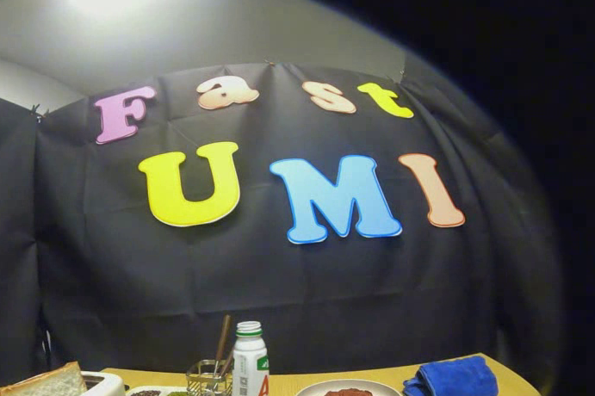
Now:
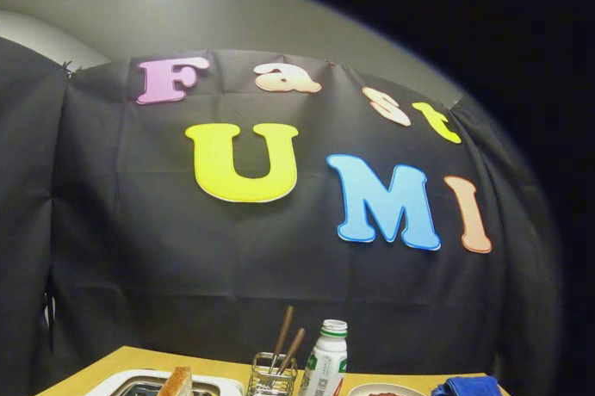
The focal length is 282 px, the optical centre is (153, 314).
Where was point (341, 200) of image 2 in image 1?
[288, 205]
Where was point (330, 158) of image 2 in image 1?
[273, 166]
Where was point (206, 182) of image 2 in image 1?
[159, 211]
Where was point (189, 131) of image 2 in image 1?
[141, 165]
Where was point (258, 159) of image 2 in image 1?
[203, 181]
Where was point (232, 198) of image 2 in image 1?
[183, 223]
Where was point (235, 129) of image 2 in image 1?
[181, 156]
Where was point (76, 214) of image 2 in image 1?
[56, 254]
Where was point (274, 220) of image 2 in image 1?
[225, 237]
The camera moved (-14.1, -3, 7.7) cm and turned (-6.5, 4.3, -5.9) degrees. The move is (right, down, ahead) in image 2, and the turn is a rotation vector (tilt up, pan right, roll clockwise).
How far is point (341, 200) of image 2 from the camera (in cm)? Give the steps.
Same point in image 1: (288, 205)
Lens distortion: too large to triangulate
Depth ≈ 55.4 cm
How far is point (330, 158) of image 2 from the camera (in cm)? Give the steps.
Same point in image 1: (273, 166)
Lens distortion: too large to triangulate
Depth ≈ 53.7 cm
